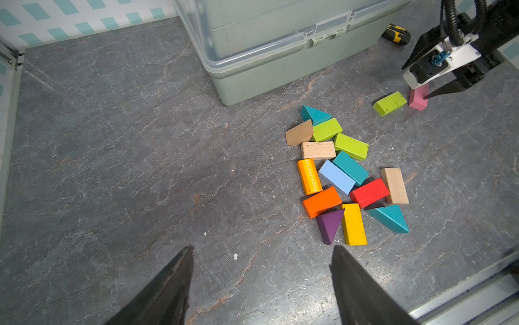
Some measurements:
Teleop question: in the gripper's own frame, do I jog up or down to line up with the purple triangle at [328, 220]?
down
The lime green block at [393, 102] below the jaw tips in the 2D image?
no
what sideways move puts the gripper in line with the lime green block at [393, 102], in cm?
27.5 right
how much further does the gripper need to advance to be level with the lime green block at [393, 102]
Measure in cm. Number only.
32.3
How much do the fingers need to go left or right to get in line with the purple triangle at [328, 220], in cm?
10.3 right
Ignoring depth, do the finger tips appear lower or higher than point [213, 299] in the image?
higher
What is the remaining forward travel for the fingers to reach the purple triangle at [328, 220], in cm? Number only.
14.6
